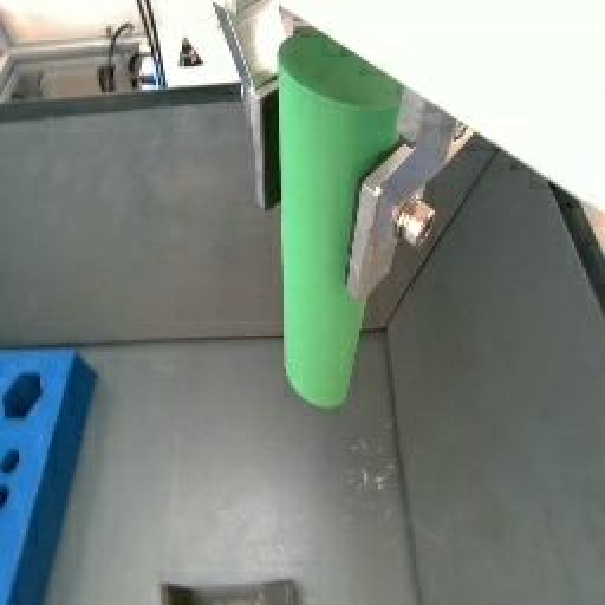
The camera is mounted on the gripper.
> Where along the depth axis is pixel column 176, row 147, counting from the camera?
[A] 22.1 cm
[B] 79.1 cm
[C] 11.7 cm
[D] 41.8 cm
[D]
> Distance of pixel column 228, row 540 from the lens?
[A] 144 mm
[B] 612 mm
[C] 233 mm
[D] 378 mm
[D]
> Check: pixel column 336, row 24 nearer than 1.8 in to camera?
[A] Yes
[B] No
[B]
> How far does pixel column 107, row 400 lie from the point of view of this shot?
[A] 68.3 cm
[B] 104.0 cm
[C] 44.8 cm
[C]
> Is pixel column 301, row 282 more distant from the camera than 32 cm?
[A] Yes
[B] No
[B]
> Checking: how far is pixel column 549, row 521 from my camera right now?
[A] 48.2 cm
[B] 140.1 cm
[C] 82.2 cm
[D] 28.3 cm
[D]
